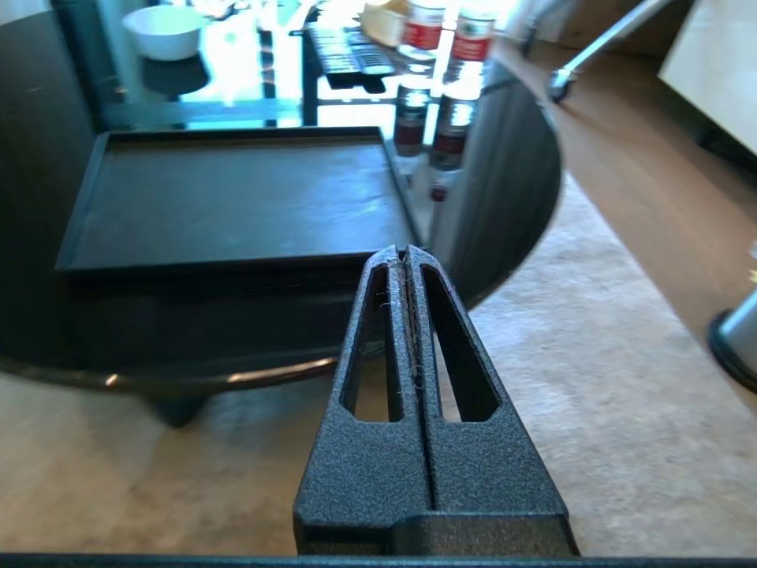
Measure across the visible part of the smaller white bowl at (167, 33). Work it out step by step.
True span ≈ 10.0 cm
Edges: (131, 33), (199, 33)
Span in pixels = 199 - 131 = 68 px
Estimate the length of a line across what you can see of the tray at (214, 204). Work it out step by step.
True span ≈ 34.9 cm
Edges: (74, 205), (405, 203)
Span in pixels = sqrt((405 - 74)^2 + (205 - 203)^2) = 331 px
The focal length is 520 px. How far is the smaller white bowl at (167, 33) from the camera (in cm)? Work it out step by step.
Distance from the camera = focal length * true span / span in pixels = 520 * 10.0 / 68 = 76.5 cm
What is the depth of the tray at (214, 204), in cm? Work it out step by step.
Distance from the camera = focal length * true span / span in pixels = 520 * 34.9 / 331 = 54.8 cm
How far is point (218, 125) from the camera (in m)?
0.679
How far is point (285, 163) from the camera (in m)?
0.618
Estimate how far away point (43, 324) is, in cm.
43.1
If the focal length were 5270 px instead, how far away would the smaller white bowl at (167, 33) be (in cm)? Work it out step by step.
Distance from the camera = focal length * true span / span in pixels = 5270 * 10.0 / 68 = 775.0 cm
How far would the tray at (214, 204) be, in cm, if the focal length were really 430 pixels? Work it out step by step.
Distance from the camera = focal length * true span / span in pixels = 430 * 34.9 / 331 = 45.3 cm
